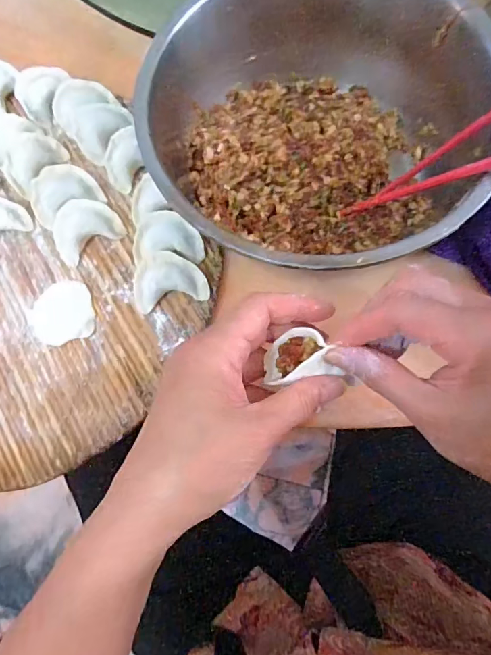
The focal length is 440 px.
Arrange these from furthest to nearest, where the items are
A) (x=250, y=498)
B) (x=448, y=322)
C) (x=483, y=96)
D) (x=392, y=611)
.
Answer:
(x=250, y=498)
(x=392, y=611)
(x=483, y=96)
(x=448, y=322)

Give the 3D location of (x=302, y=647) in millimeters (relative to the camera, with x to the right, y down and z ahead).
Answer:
(37, 205, 272)

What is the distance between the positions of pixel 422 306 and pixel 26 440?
29.8cm

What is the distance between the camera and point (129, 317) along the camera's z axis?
0.36 m

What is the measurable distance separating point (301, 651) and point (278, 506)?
75.0 centimetres

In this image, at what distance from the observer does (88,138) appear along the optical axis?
394 mm

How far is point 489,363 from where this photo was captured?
192mm

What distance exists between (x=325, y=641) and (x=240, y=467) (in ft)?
0.51

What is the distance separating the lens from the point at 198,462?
0.20 metres

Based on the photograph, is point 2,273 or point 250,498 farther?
point 250,498

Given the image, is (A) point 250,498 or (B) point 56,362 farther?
(A) point 250,498

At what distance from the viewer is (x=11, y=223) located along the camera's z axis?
1.274 feet

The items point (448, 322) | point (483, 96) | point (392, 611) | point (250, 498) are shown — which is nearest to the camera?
point (448, 322)

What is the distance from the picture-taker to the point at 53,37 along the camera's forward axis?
0.47 meters

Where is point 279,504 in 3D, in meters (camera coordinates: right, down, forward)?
(0.081, 0.407, 0.989)

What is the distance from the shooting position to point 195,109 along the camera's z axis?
1.226 ft

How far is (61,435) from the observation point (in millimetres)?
339

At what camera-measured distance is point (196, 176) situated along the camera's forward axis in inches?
14.03

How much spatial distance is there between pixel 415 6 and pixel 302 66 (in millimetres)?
102

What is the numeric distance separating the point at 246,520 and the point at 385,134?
86.9 cm

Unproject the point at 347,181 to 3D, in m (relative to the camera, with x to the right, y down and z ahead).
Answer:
(0.083, -0.117, 0.352)

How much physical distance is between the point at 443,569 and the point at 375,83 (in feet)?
1.50
